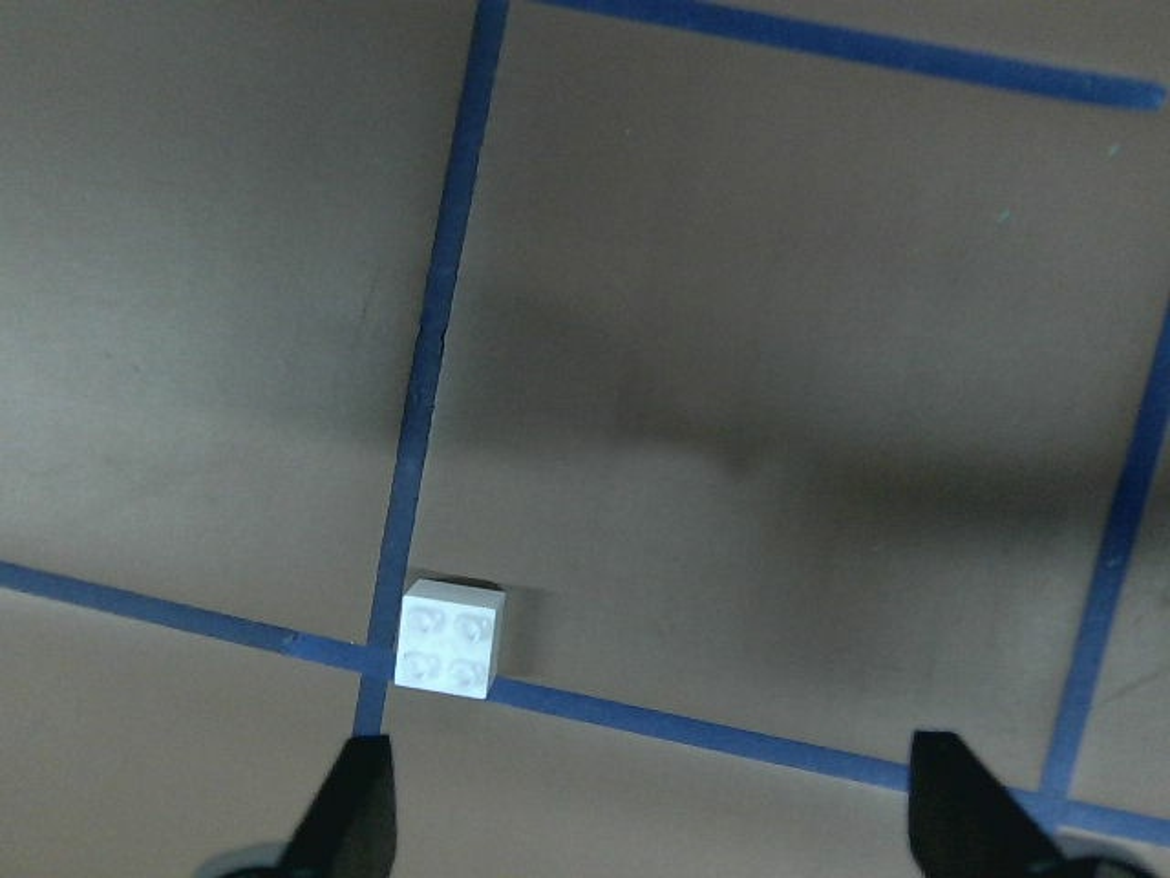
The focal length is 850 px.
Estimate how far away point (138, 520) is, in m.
0.310
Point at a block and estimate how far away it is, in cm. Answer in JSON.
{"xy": [448, 630], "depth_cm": 28.6}
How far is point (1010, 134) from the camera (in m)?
0.269
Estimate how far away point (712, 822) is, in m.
0.305
